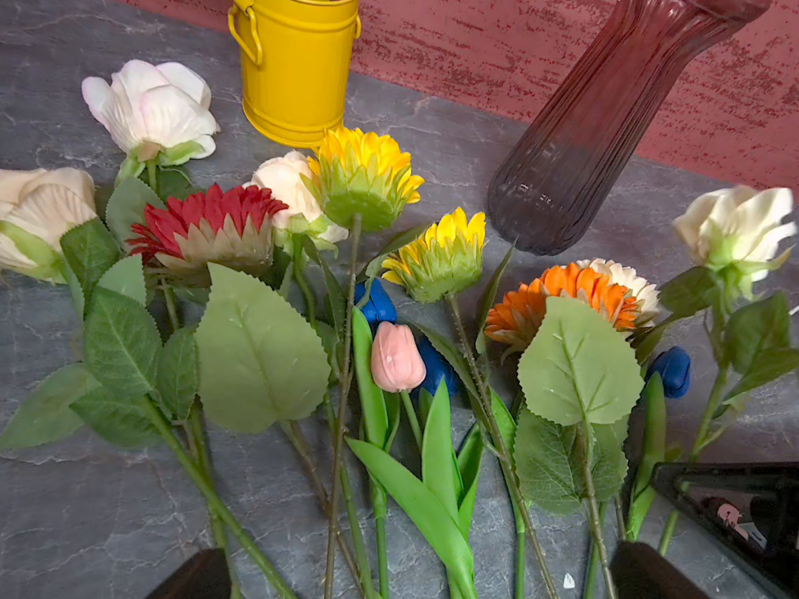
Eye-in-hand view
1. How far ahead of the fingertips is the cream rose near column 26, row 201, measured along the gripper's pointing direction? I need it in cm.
16.6 centimeters.
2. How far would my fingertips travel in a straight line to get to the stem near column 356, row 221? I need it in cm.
24.8 centimeters.
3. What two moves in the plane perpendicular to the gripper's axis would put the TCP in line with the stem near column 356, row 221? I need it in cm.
4.8 centimeters to the left; 2.3 centimeters up.
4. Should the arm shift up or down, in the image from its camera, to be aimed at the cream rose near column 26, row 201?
Up.
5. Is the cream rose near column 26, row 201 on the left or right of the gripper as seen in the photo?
Left.
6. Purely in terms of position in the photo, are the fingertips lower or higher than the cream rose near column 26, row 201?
Lower.
